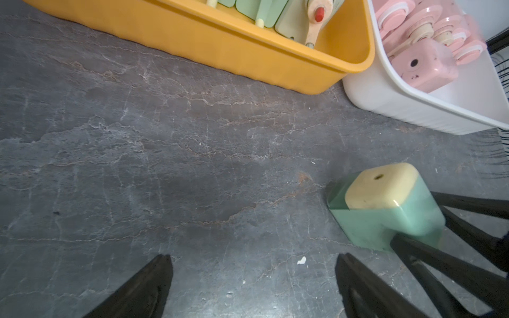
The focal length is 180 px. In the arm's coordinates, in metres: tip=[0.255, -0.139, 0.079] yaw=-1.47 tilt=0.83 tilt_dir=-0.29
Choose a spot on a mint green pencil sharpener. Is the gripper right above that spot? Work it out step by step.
Mint green pencil sharpener: pixel (380, 202)
Going straight down, the gripper lands at: (221, 242)
Gap right in the picture ≈ 0.122 m
Gap up in the picture ≈ 0.032 m
Picture right, in the arm's axes = (cos(yaw), sin(yaw)) = (cos(-1.47), sin(-1.47)) = (0.101, -0.995)
Picture up, in the arm's axes = (-sin(yaw), cos(yaw)) = (0.995, 0.101)
Move = gap right · picture right + gap up · picture up = 0.122 · (0.101, -0.995) + 0.032 · (0.995, 0.101) = (0.044, -0.118) m
New position = tip + move = (0.255, -0.139) + (0.044, -0.118) = (0.299, -0.257) m
Distance to move = √(0.044² + (-0.118)²) = 0.126 m
Lined up (within 0.02 m)? 0.126 ≥ 0.02, so no
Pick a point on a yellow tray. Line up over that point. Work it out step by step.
Yellow tray: pixel (211, 35)
Going straight down, the gripper lands at: (221, 242)
Gap right in the picture ≈ -0.028 m
Gap up in the picture ≈ 0.157 m
Picture right, in the arm's axes = (cos(yaw), sin(yaw)) = (cos(-1.47), sin(-1.47)) = (0.101, -0.995)
Picture up, in the arm's axes = (-sin(yaw), cos(yaw)) = (0.995, 0.101)
Move = gap right · picture right + gap up · picture up = -0.028 · (0.101, -0.995) + 0.157 · (0.995, 0.101) = (0.153, 0.044) m
New position = tip + move = (0.255, -0.139) + (0.153, 0.044) = (0.408, -0.095) m
Distance to move = √(0.153² + 0.044²) = 0.159 m
Lined up already (within 0.02 m)? 0.159 ≥ 0.02, so no
